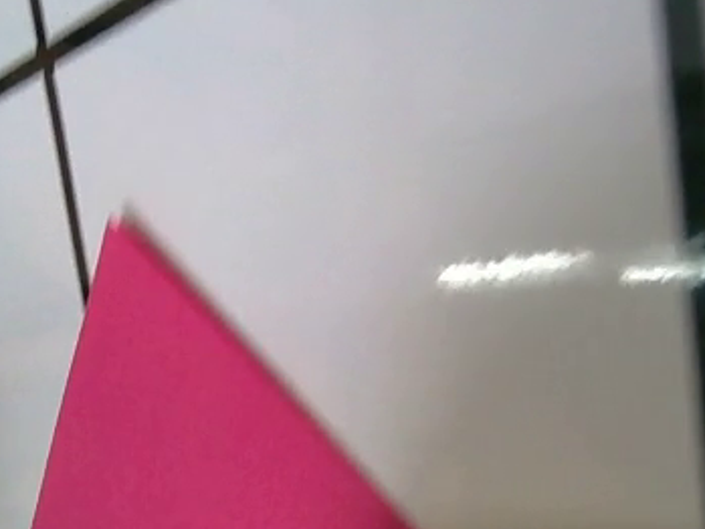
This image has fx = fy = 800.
I need to know: is the pink paper at (188, 499) nearer the camera than the surface at (447, 9) is? Answer yes or no. Answer: No.
Where along the depth axis is the surface at (57, 519), counting from the camera in cm? Answer: ~14.8 centimeters.
From this vantage point, how far off is the surface at (419, 305) in cm? Answer: ~8.3 centimeters.
The surface at (461, 81) is it farther from camera than the surface at (277, 235)? Answer yes or no. Answer: No.
Need depth of the surface at (219, 346) from the camera. I need it in cm. Answer: ~10.7 centimeters.
